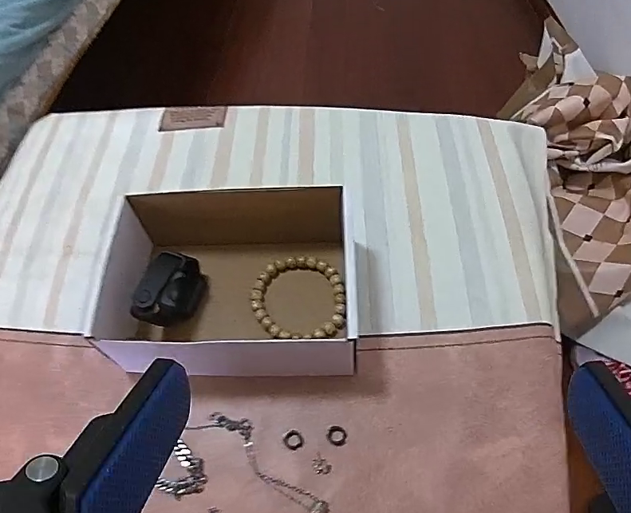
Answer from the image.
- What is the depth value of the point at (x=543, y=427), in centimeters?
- 31.5 centimeters.
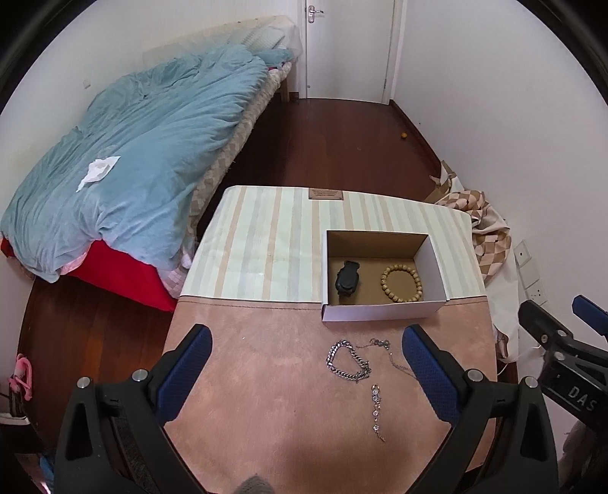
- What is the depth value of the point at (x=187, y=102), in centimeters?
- 58.0 centimeters.
